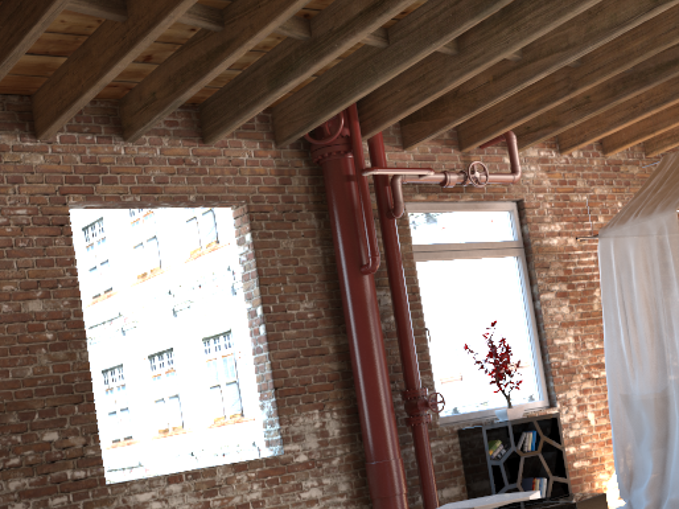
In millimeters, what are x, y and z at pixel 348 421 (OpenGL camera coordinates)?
(69, -1215, -8483)

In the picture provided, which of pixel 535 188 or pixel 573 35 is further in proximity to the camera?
pixel 535 188

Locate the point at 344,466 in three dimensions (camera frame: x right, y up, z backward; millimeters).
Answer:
(40, -1527, -8385)

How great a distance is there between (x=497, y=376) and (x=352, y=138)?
226cm

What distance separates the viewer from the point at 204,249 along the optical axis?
102 feet

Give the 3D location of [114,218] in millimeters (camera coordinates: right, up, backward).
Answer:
(-6605, 1018, -35533)

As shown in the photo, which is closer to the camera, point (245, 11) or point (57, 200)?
point (245, 11)

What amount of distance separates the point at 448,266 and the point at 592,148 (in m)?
2.10

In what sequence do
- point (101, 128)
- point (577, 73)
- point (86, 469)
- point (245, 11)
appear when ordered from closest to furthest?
point (245, 11) < point (86, 469) < point (101, 128) < point (577, 73)

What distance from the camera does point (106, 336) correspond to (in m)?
36.4

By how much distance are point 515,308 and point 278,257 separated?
237 centimetres

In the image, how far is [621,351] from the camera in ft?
26.9

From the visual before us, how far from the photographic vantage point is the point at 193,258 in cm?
3160

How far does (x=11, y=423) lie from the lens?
23.5 ft

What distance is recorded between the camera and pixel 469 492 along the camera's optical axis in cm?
893

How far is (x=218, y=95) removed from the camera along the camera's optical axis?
8.12 meters

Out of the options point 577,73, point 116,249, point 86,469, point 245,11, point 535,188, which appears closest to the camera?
point 245,11

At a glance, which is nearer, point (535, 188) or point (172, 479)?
point (172, 479)

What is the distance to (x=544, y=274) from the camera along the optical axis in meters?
9.91

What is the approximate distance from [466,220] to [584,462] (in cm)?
230

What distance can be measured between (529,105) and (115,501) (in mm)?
4212

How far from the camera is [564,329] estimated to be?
991 centimetres

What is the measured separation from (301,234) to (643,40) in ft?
9.16
